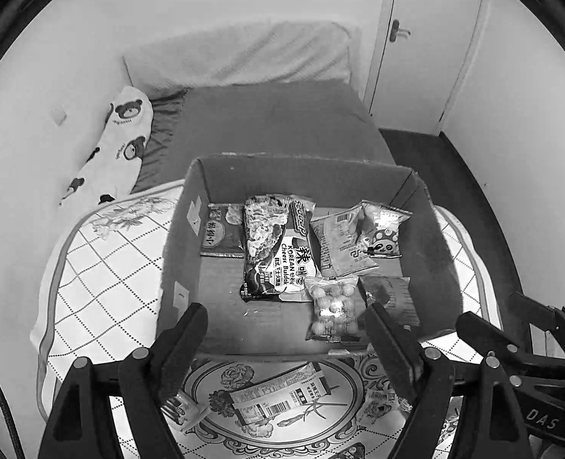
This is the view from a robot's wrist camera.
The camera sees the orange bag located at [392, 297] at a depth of 267 mm.
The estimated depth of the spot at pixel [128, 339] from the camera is 259 mm.
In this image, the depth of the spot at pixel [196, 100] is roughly 1205 mm.
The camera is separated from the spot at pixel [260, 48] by 1148 mm.
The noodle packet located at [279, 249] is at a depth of 314 mm.
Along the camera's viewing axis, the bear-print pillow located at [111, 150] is 898 mm out.
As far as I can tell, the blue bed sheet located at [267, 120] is 1079 mm from the camera.
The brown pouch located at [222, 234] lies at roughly 344 mm from the camera.
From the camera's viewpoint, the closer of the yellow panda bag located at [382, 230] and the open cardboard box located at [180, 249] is the open cardboard box.
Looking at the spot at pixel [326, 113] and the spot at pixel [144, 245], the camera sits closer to the spot at pixel [144, 245].
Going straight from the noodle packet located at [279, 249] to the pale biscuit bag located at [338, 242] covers 82 mm.
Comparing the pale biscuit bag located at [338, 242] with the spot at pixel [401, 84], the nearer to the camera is the pale biscuit bag located at [338, 242].
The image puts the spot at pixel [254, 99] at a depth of 1190 mm.
